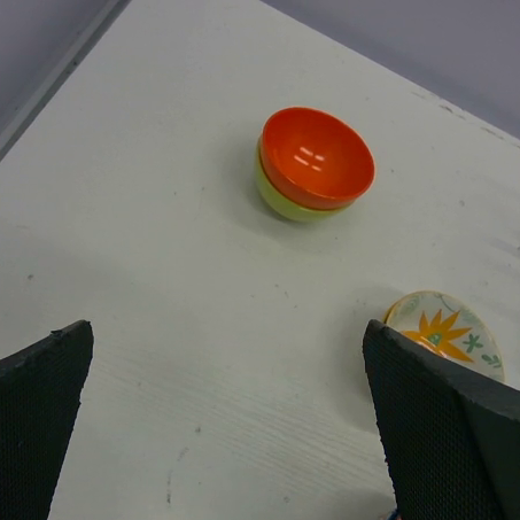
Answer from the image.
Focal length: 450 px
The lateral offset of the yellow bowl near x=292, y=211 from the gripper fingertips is 0.05 m to the right.
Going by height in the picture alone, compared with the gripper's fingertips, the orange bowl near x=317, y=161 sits higher.
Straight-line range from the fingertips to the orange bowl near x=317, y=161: 0.34 m.
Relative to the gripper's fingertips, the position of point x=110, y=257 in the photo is higher.
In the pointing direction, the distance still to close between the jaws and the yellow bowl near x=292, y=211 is 0.25 m.
